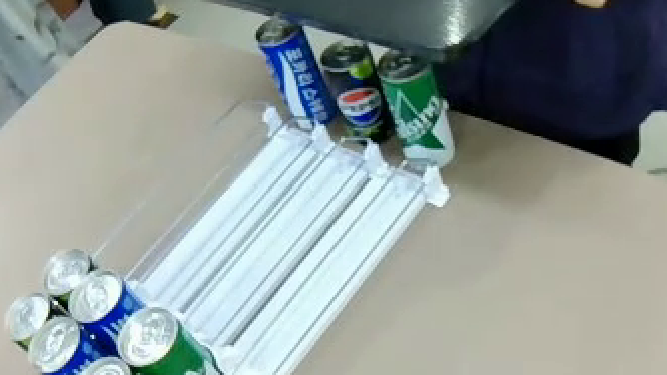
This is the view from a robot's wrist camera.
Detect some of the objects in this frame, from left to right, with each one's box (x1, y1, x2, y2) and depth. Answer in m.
silver can: [6, 293, 58, 351], 0.612 m
silver can: [44, 249, 94, 303], 0.627 m
blue soda can: [68, 271, 144, 355], 0.572 m
blue soda can: [256, 18, 337, 124], 0.769 m
green soda can: [379, 50, 455, 166], 0.675 m

